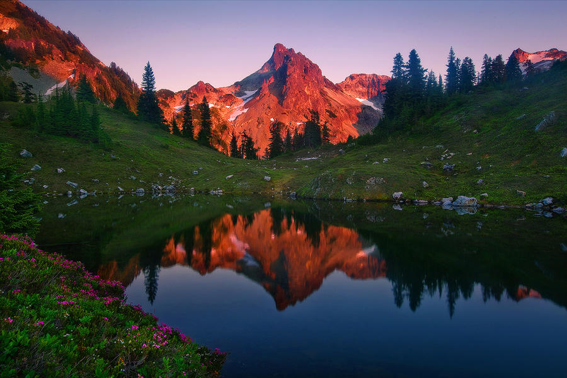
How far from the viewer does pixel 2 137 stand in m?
62.6

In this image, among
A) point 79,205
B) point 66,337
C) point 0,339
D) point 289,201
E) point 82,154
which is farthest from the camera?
point 82,154

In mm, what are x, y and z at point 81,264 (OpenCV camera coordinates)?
(-11193, 4208, 15617)

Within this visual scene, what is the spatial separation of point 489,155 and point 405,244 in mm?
49481

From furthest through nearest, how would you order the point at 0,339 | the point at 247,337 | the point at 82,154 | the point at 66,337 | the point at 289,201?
the point at 82,154 → the point at 289,201 → the point at 247,337 → the point at 66,337 → the point at 0,339

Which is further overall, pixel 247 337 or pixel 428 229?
pixel 428 229

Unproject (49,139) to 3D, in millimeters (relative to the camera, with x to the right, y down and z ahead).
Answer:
(-59554, -12584, 71688)

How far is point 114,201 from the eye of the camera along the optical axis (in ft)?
164

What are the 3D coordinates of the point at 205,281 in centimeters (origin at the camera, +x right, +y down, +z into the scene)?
(-471, 554, 1691)

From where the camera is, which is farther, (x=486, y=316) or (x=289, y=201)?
(x=289, y=201)

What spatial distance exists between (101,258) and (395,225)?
28.0m

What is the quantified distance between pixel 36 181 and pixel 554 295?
75.4 meters

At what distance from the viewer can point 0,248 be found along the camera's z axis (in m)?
11.7

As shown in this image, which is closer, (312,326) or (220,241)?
(312,326)

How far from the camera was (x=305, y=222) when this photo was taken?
35.7 m

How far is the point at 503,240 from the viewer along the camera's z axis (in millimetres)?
24234

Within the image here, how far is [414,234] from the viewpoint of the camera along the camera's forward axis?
89.0 ft

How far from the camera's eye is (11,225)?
17.1 meters

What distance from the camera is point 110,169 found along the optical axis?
71062 mm

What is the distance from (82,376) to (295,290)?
450 inches

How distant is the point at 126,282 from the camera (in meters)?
15.8

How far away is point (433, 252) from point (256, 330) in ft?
53.1

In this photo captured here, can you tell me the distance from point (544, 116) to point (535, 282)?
203 feet
